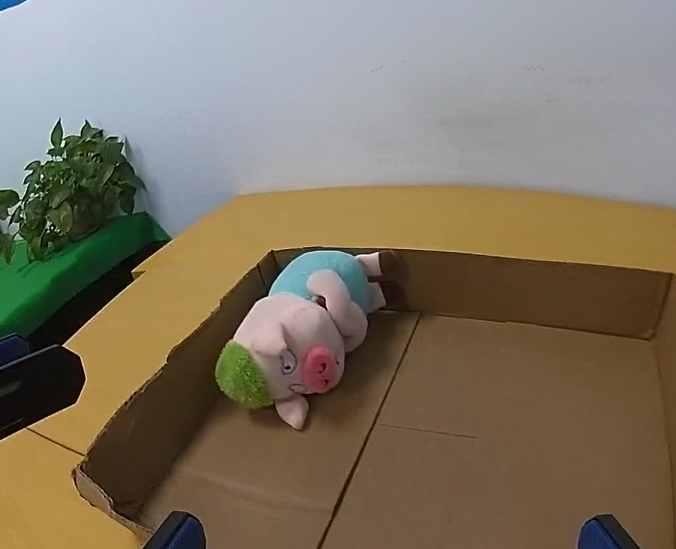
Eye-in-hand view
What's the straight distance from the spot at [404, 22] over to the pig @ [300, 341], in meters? 0.730 m
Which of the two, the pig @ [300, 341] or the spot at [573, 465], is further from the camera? the pig @ [300, 341]
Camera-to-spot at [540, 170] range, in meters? 0.840 m
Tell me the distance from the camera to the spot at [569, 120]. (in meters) 0.765 m
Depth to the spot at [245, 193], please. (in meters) 1.153 m
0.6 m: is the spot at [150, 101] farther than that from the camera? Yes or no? yes
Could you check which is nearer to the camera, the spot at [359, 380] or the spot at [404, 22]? the spot at [359, 380]
